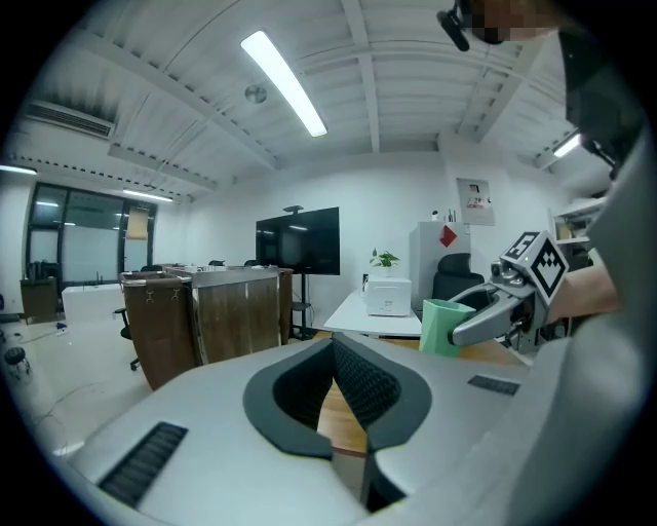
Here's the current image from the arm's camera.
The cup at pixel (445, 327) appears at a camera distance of 0.15 m.
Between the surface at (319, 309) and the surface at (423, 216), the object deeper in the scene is the surface at (319, 309).
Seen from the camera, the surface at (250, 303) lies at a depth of 0.99 m.
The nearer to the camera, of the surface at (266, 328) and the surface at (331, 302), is the surface at (266, 328).
